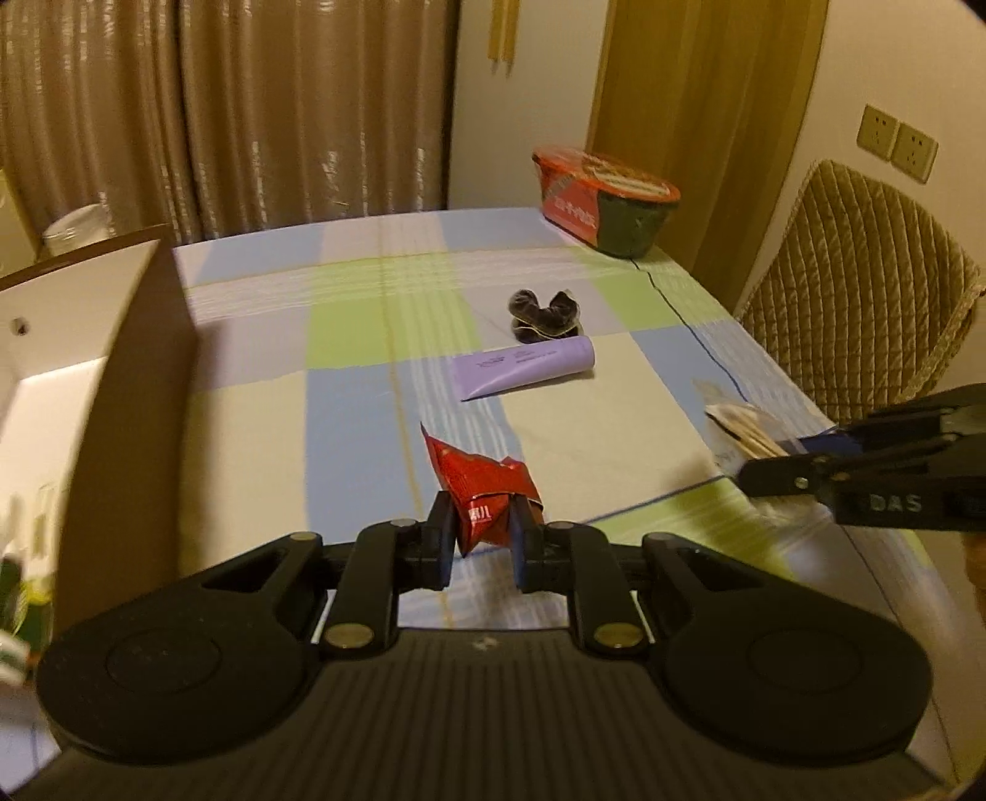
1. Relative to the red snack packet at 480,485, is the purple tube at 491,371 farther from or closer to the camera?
farther
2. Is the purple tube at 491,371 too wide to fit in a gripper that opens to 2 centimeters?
yes
